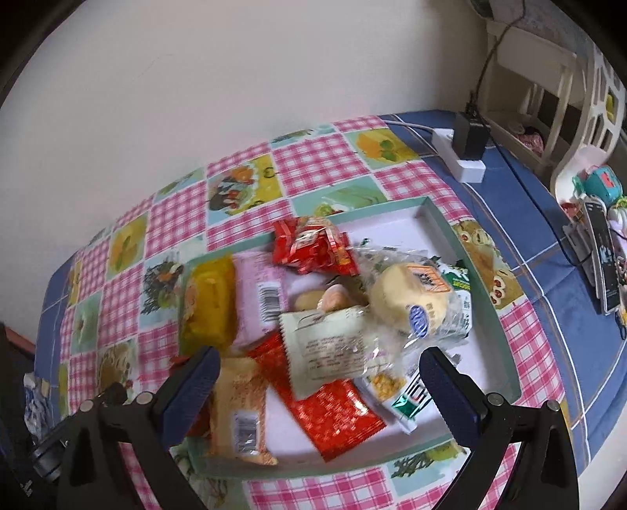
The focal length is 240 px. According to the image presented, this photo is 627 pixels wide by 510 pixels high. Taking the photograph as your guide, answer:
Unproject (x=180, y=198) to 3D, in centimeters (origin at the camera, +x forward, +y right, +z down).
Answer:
(35.2, -23.7, -13.4)

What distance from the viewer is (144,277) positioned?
0.291m

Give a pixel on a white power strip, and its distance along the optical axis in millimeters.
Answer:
(466,165), 264 millimeters

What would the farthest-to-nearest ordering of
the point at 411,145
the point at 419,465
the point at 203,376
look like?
the point at 411,145 > the point at 419,465 > the point at 203,376

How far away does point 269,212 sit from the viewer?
0.995 feet

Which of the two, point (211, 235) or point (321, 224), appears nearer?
point (321, 224)

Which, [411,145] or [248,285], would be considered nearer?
[248,285]

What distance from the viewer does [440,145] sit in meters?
0.308

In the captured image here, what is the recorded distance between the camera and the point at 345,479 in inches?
5.86

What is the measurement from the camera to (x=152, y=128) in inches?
11.30

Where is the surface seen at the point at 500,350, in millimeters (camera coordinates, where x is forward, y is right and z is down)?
(160, 161, 65)

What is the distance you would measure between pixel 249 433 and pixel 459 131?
413 mm

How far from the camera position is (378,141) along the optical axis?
350 mm

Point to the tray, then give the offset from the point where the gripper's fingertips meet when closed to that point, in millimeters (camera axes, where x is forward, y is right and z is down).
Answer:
(435, 214), offset (105, 127, -104)

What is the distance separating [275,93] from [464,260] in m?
0.381

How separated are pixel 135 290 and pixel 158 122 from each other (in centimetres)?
28.5

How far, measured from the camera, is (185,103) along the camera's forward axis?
279 millimetres

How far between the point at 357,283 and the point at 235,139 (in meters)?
0.348

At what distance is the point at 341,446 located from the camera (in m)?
0.161

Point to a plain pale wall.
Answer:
(195, 79)
